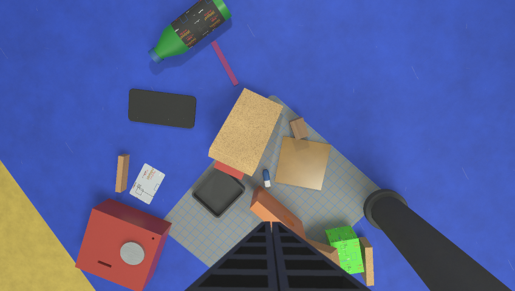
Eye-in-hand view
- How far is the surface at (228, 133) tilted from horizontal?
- 42 deg
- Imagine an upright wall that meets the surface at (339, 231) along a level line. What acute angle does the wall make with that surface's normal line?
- 90 deg
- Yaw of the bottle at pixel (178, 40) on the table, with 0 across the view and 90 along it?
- 35 deg
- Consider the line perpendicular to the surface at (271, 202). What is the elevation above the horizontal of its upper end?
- 0 deg
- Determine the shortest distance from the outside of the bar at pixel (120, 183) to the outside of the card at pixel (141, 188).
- 10 mm
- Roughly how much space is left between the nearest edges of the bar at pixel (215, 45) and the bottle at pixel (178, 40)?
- 17 mm
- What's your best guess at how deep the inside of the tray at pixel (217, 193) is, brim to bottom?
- 13 mm
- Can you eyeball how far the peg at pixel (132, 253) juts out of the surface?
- 7 mm
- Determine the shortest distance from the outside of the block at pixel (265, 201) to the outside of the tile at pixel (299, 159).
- 30 mm
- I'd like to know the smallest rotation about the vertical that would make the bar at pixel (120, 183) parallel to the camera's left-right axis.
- 80 deg
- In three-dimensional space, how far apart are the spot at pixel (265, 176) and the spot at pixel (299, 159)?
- 84 mm
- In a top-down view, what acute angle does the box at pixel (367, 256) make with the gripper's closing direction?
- 83 deg
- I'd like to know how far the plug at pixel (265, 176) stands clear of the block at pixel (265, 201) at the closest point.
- 8 mm
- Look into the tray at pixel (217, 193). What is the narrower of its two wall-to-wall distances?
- 77 mm
